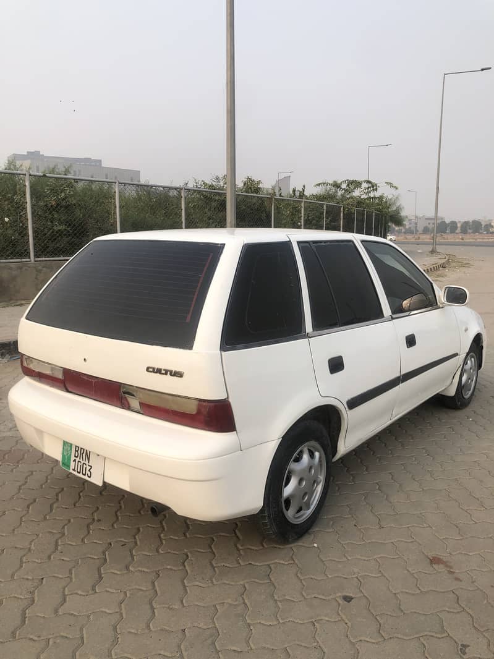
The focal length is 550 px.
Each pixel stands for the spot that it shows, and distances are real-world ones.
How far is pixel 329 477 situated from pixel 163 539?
38.8 inches

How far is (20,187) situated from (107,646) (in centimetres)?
980

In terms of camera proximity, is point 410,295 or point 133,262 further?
point 410,295

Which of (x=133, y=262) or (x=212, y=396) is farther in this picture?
(x=133, y=262)

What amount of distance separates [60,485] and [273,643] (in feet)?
6.27

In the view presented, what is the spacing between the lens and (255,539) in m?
3.02

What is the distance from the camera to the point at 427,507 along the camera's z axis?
11.0 feet

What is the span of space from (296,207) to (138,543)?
600 inches

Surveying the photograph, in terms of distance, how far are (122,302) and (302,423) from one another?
1115 mm

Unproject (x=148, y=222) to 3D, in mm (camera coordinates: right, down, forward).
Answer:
(-2135, -2315, 11945)

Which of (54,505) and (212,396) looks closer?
(212,396)

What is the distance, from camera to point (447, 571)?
273 cm

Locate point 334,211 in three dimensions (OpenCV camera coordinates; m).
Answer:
(3.21, -4.34, 20.41)

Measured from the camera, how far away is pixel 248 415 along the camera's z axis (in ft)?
8.18

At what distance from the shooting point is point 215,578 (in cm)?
268

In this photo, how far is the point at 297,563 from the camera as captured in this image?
9.21ft

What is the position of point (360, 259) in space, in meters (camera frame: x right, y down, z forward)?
(0.74, -0.46, 3.64)

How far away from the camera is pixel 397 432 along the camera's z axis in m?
4.61

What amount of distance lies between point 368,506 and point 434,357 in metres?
1.40

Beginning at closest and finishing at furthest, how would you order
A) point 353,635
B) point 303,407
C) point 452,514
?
point 353,635
point 303,407
point 452,514

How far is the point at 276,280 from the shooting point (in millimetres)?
2855

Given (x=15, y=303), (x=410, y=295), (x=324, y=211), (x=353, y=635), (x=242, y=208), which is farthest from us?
(x=324, y=211)

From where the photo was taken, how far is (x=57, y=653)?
219 centimetres
